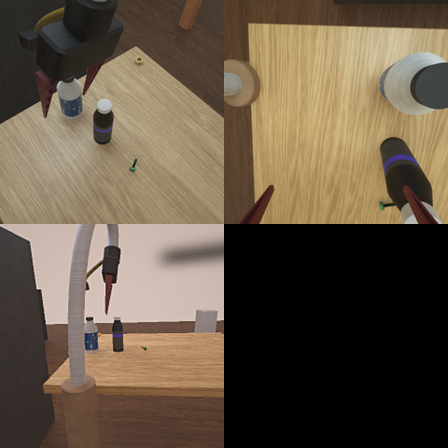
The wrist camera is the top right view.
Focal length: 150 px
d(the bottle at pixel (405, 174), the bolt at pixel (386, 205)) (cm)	16
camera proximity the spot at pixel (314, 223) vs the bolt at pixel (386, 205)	bolt at pixel (386, 205)
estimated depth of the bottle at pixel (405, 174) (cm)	16
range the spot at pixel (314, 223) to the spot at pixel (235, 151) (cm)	115
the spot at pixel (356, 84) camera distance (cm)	26
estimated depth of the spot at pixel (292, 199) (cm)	34
